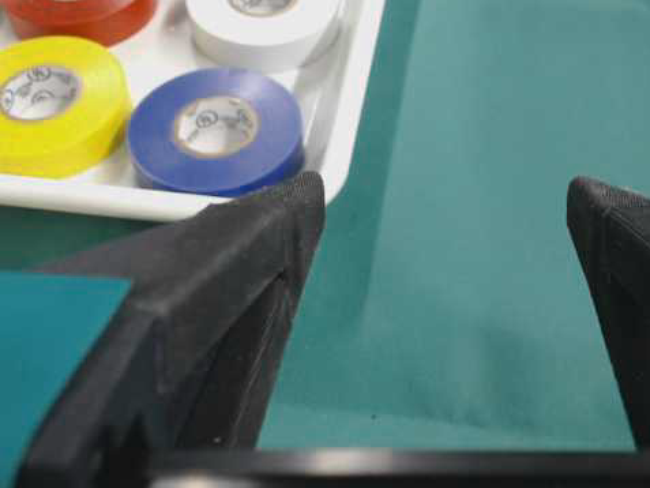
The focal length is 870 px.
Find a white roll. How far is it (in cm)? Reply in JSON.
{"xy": [265, 6], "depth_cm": 44.7}
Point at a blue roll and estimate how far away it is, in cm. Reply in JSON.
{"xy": [220, 130], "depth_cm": 38.7}
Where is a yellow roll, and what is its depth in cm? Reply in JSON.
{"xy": [64, 98], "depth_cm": 39.8}
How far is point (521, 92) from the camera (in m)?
0.436
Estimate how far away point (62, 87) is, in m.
0.401
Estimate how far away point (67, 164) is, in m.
0.375
